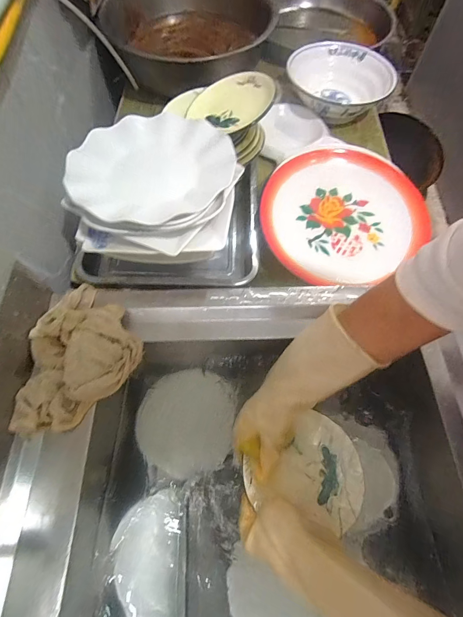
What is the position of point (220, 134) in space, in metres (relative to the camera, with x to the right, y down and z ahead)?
(-0.016, -0.249, 0.442)

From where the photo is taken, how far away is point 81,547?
385mm

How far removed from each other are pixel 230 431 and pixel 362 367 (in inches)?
8.57

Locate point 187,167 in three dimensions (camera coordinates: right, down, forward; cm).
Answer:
(-6.2, -19.7, 43.0)

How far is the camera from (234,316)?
0.414m

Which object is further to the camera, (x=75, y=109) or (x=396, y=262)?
(x=75, y=109)

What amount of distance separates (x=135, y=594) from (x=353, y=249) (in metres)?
0.568

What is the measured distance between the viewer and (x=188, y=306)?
1.378 feet

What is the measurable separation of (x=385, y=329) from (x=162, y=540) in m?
0.422

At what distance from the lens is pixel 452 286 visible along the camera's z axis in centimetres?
23.4

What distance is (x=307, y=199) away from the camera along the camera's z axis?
21.03 inches

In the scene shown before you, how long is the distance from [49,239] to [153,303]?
234mm

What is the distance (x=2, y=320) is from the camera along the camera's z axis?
0.338 meters

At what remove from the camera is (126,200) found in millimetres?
388

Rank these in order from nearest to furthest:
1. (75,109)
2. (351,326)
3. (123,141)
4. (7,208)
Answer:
(351,326) < (7,208) < (123,141) < (75,109)

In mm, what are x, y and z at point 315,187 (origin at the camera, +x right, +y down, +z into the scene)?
(147, -214, 541)

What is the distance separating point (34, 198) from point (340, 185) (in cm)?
49.5

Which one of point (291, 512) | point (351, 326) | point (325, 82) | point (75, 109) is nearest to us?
point (351, 326)

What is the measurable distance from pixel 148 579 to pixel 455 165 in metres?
2.009

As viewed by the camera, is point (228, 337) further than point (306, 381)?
Yes

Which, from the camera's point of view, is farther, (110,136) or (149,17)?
(149,17)

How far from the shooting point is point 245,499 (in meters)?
0.391

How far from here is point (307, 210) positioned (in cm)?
52.9
